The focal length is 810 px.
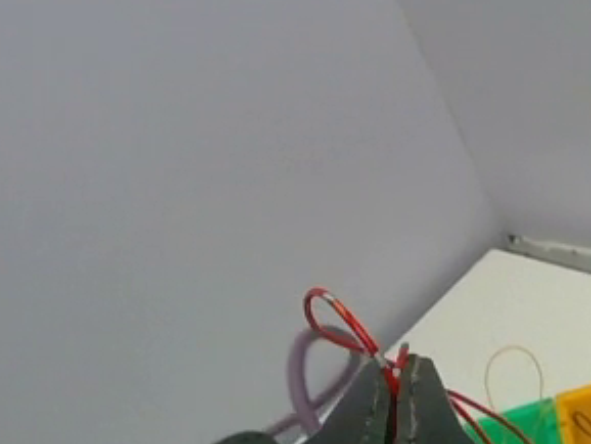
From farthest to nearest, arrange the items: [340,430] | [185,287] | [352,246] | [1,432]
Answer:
[352,246] > [185,287] > [1,432] > [340,430]

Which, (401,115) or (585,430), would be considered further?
(401,115)

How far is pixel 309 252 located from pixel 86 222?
0.793ft

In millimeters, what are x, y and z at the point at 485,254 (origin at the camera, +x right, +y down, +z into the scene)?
(240, 41, 1004)

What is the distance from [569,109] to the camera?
0.81m

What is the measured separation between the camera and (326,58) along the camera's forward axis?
875 mm

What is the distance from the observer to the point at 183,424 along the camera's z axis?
2.836 feet

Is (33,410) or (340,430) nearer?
(340,430)

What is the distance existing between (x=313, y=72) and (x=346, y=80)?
1.62 inches

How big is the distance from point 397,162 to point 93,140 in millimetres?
345

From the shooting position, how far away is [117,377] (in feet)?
2.70

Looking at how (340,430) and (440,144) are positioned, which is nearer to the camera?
(340,430)

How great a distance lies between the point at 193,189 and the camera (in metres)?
0.83

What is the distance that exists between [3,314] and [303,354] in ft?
0.99

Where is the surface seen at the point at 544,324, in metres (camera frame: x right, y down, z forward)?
(0.269, 0.110, 0.843)

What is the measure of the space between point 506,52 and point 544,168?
0.15 meters

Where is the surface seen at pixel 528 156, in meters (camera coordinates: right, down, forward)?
(0.268, -0.076, 0.911)

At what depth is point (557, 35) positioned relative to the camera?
2.476ft

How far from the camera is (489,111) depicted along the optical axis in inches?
35.98

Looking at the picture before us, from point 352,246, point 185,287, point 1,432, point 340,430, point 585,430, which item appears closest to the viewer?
point 340,430

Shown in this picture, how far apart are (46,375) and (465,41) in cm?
53.9

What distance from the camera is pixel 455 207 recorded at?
1.00 m

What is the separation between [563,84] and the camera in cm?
79.0
